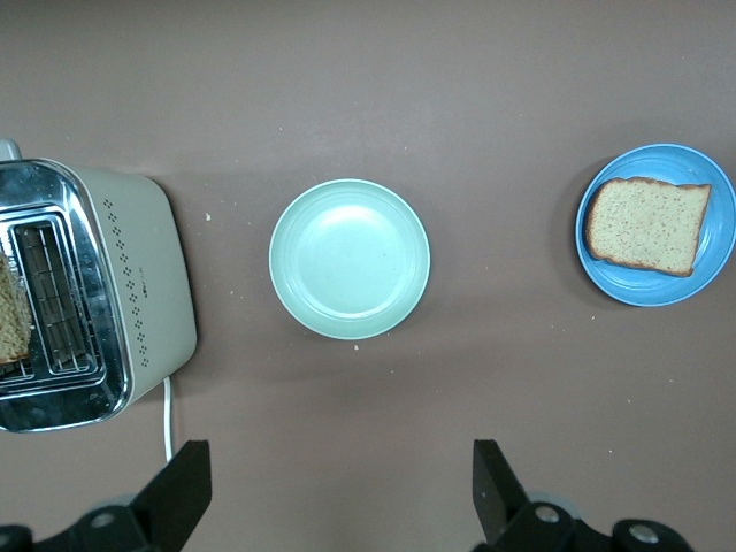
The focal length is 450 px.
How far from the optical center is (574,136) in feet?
1.794

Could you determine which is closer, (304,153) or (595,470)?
(304,153)

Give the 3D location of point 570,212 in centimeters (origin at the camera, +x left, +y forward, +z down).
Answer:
(-25.2, 56.0, -8.7)

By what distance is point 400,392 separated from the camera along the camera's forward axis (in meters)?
0.595

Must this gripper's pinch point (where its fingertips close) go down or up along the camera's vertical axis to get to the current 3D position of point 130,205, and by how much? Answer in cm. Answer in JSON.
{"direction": "up", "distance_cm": 14.0}

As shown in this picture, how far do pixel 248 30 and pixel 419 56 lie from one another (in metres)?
0.207

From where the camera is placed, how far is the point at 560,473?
2.005 ft

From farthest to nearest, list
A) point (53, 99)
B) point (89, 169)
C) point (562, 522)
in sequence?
point (53, 99), point (89, 169), point (562, 522)

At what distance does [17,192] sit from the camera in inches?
14.90

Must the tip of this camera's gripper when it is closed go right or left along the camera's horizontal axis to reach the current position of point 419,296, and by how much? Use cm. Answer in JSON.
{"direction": "right", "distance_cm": 6.9}

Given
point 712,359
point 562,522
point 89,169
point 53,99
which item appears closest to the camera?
point 562,522

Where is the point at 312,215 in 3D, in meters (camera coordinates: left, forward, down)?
(0.073, 0.551, -0.080)

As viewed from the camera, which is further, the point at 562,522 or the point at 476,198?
the point at 476,198

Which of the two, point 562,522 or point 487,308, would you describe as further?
point 487,308

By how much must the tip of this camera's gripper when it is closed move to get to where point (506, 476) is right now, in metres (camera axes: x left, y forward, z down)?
(-0.048, -0.042, -0.008)

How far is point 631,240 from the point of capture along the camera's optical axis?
0.544 m

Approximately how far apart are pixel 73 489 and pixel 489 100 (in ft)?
2.508

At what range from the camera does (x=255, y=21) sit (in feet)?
1.738

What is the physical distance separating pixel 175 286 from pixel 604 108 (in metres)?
0.562

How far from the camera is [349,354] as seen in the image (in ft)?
1.932

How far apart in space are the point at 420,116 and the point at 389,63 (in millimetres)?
73

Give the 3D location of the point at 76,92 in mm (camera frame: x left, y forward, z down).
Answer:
(363, 543, -232)

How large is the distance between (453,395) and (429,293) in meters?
0.142

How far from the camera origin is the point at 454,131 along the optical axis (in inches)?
21.52

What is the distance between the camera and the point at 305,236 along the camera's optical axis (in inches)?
21.93

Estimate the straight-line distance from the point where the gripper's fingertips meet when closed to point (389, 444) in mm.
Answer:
471

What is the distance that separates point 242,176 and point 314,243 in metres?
0.123
